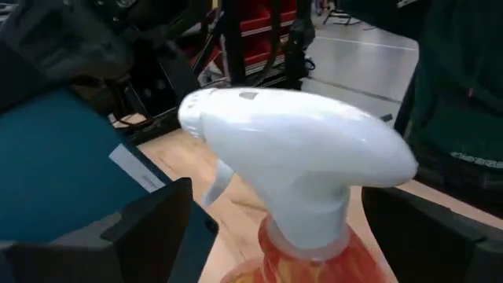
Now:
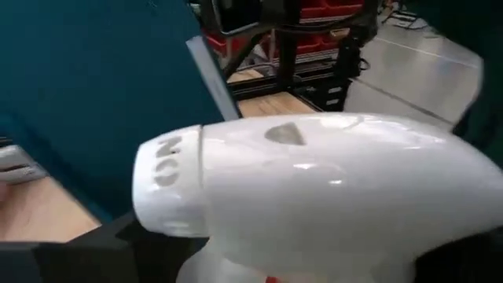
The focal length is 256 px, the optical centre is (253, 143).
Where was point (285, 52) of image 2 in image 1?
[234, 65]
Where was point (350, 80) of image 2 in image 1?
[301, 81]
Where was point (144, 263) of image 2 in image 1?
on the gripper
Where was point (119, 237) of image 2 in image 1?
on the gripper
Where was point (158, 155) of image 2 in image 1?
moved
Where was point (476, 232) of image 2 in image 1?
on the gripper
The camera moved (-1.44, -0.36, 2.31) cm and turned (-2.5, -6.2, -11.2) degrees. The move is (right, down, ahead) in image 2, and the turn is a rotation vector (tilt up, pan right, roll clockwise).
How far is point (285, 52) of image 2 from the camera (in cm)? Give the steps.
In image 1: (234, 65)
Lens distortion: small
With the camera's turn undone = (234, 65) rotated by (2.5, 6.2, 11.2) degrees = (278, 53)
Shift in x = 278 - 285 = -7 px, too small to triangulate
Depth ≈ 65.5 cm
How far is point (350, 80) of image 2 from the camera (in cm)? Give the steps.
In image 1: (301, 81)
Lens distortion: small
With the camera's turn undone = (301, 81) rotated by (2.5, 6.2, 11.2) degrees = (344, 81)
Shift in x = 344 - 350 = -6 px, too small to triangulate
Depth ≈ 79.5 cm
